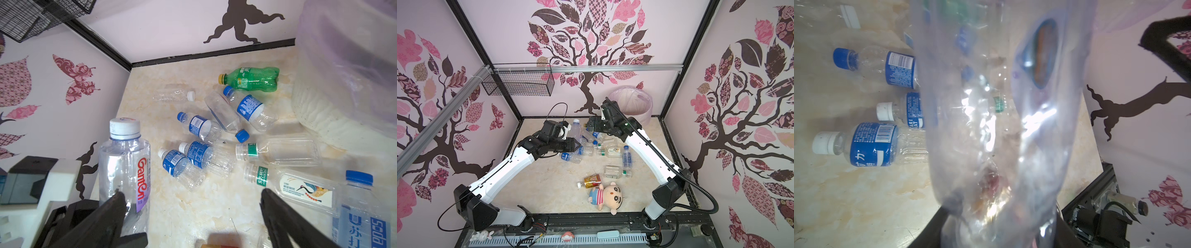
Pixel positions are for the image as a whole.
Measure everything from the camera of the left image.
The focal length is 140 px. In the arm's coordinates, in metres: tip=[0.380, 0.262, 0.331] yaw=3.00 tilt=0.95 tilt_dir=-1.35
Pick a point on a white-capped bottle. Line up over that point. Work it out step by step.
White-capped bottle: pixel (124, 171)
Where the gripper would land: (246, 184)
Gap right in the picture ≈ -0.089 m
Gap up in the picture ≈ 0.019 m
Picture right, in the arm's axes = (cos(yaw), sin(yaw)) = (cos(3.00), sin(3.00)) = (-0.990, 0.141)
Picture up, in the arm's axes = (-sin(yaw), cos(yaw)) = (-0.141, -0.990)
Move = gap right × picture right + gap up × picture up = -0.089 × (-0.990, 0.141) + 0.019 × (-0.141, -0.990) = (0.085, -0.031) m
New position = tip + move = (0.380, 0.262) + (0.085, -0.031) = (0.465, 0.231) m
Length of the move = √(0.085² + (-0.031)²) = 0.090 m
Lined up before moving (within 0.02 m)? 0.090 ≥ 0.02, so no
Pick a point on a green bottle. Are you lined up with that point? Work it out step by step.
Green bottle: pixel (253, 79)
Where the gripper would land: (246, 184)
Gap right in the picture ≈ 0.063 m
Gap up in the picture ≈ 0.239 m
Picture right, in the arm's axes = (cos(yaw), sin(yaw)) = (cos(3.00), sin(3.00)) = (-0.990, 0.141)
Picture up, in the arm's axes = (-sin(yaw), cos(yaw)) = (-0.141, -0.990)
Move = gap right × picture right + gap up × picture up = 0.063 × (-0.990, 0.141) + 0.239 × (-0.141, -0.990) = (-0.096, -0.228) m
New position = tip + move = (0.380, 0.262) + (-0.096, -0.228) = (0.284, 0.034) m
Length of the move = √((-0.096)² + (-0.228)²) = 0.247 m
Lined up (within 0.02 m)? 0.247 ≥ 0.02, so no
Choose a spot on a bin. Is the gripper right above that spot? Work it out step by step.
Bin: pixel (318, 120)
Where the gripper would land: (246, 184)
Gap right in the picture ≈ 0.151 m
Gap up in the picture ≈ 0.101 m
Picture right, in the arm's axes = (cos(yaw), sin(yaw)) = (cos(3.00), sin(3.00)) = (-0.990, 0.141)
Picture up, in the arm's axes = (-sin(yaw), cos(yaw)) = (-0.141, -0.990)
Move = gap right × picture right + gap up × picture up = 0.151 × (-0.990, 0.141) + 0.101 × (-0.141, -0.990) = (-0.164, -0.079) m
New position = tip + move = (0.380, 0.262) + (-0.164, -0.079) = (0.216, 0.183) m
Length of the move = √((-0.164)² + (-0.079)²) = 0.182 m
Lined up (within 0.02 m)? 0.182 ≥ 0.02, so no
